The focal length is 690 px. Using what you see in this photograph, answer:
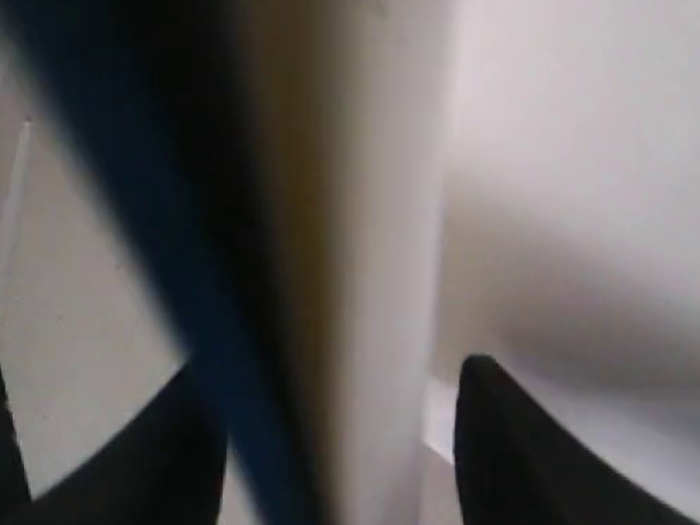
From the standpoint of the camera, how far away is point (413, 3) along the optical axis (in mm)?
195

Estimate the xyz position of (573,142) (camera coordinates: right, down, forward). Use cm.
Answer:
(5.4, -2.9, 16.6)

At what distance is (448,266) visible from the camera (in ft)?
0.614

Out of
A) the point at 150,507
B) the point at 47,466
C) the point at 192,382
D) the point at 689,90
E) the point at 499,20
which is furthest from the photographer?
the point at 47,466

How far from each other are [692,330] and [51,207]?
318mm

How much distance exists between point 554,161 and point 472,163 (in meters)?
0.024

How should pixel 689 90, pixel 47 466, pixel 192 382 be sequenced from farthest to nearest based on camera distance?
pixel 47 466 → pixel 689 90 → pixel 192 382

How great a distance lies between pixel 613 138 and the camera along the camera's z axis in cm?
16.0

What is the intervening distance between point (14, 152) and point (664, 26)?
37.0cm

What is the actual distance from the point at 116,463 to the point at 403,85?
0.141 meters

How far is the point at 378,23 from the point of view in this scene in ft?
0.638

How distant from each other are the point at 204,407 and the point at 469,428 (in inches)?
1.45

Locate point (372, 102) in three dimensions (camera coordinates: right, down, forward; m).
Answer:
(0.006, -0.046, 0.196)

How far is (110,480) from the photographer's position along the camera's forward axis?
0.080 metres

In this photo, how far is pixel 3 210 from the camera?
408 mm

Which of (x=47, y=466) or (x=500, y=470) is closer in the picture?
(x=500, y=470)

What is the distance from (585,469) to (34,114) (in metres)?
0.392

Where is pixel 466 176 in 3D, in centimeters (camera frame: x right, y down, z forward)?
(3.2, -2.3, 18.6)

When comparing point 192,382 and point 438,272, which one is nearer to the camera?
point 192,382

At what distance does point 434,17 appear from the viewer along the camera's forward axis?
194mm

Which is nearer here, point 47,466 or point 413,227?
point 413,227

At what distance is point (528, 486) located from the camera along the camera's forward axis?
0.268 ft

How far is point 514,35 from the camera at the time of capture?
0.180m
